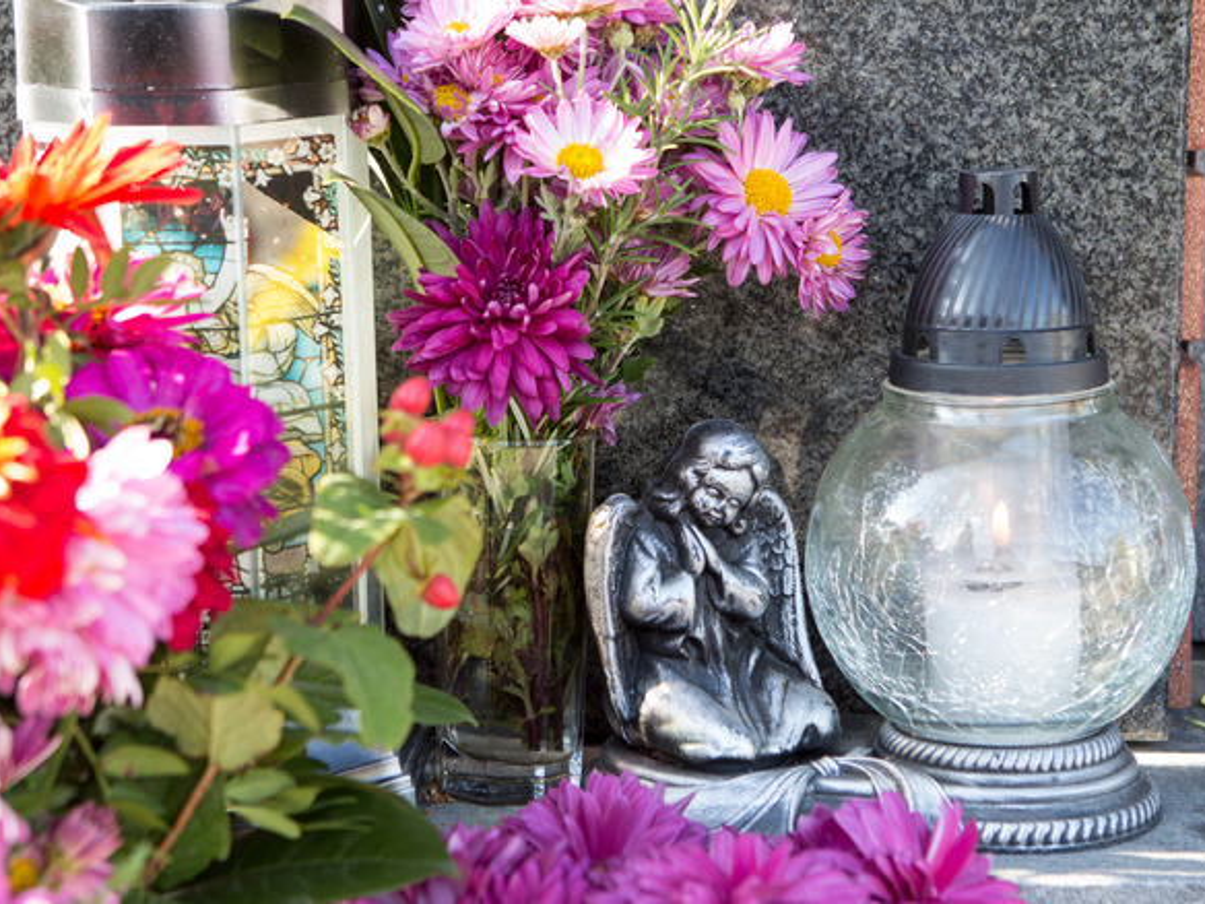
The glass grave lantern near x=1005, y=541 length in cm? Round it.
approximately 25 cm
Which object is bigger overall: the lantern's metal base near x=925, y=781 or the pink chrysanthemum near x=95, y=591?
the lantern's metal base
I'm curious how long the glass vase near x=518, y=628 is. [cm] Round it.
approximately 14 cm
Range to the lantern's ridged cap near x=999, y=302 in cm? Round it.
approximately 85 cm
Please report the distance between the lens and the candle inside lantern near x=1003, y=630. [cm] Round it.
approximately 86 cm
The lantern's metal base near x=925, y=781 — depth in cm? Round it.
approximately 88 cm
In the real world, how wide is the lantern's ridged cap near x=999, y=302 in cm? Round it.
approximately 8 cm
